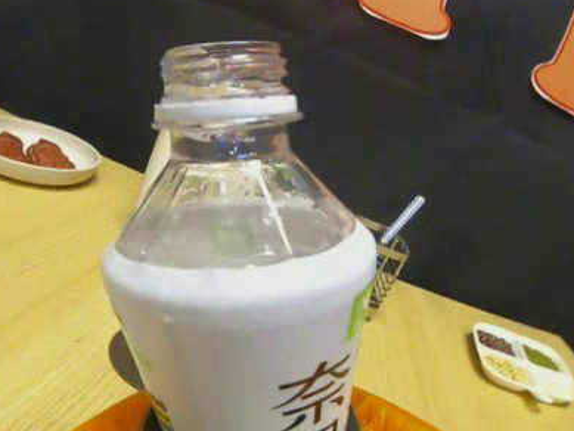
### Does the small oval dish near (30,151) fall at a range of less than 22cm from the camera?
no

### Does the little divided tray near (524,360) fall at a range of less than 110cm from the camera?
yes

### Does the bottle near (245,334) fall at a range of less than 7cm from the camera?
no

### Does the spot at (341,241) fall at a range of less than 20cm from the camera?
yes

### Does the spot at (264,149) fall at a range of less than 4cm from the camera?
no

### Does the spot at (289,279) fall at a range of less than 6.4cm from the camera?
no

